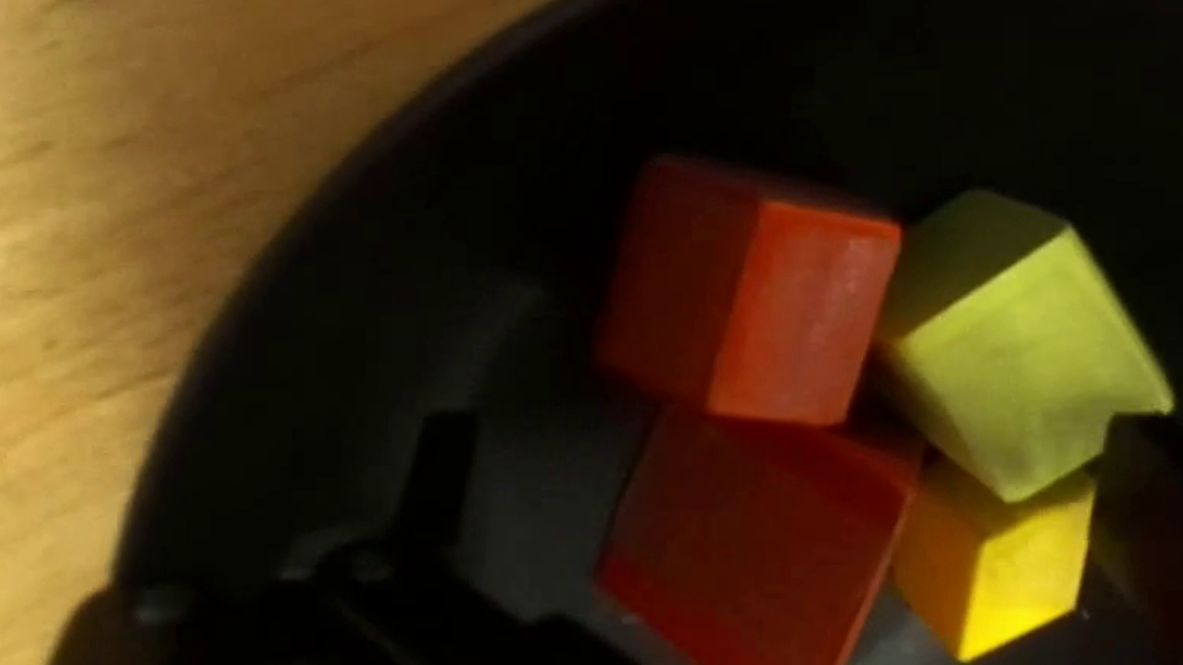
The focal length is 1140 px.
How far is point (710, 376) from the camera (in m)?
0.143
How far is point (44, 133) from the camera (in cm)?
15.6
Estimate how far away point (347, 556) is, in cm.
11.4
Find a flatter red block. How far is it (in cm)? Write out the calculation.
Pixel: (760, 506)
Edges: (622, 499), (879, 584)
Size in the image = sqrt((879 - 622)^2 + (584 - 499)^2) = 271 px
Actual size ≈ 4.0 cm
Distance from the camera = focal length * actual size / size in the image = 1140 * 4.0 / 271 = 16.8 cm
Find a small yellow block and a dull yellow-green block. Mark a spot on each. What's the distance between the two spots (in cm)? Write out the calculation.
Small yellow block: at (990, 553), depth ≈ 16.3 cm
Dull yellow-green block: at (1018, 362), depth ≈ 15.6 cm
Gap in the image plane ≈ 2.7 cm
Depth gap = 16.3 - 15.6 = 0.7 cm
Total distance = sqrt(gap in the image plane^2 + depth gap^2) = sqrt(2.7^2 + 0.7^2) = 2.8 cm
